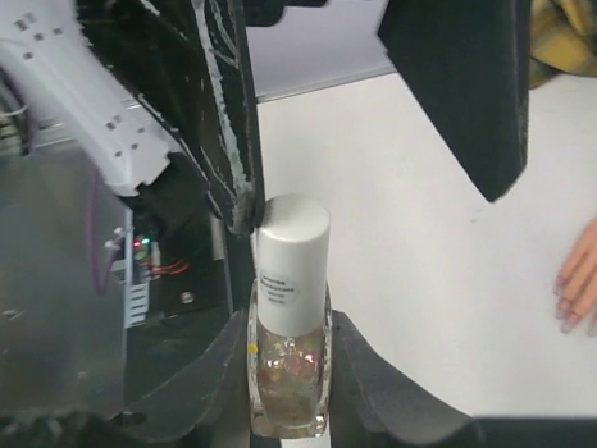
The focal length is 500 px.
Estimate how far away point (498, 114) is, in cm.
12.5
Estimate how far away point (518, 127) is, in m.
0.12
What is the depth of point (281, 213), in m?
0.11
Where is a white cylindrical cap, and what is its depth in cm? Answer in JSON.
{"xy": [292, 233], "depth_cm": 10.5}
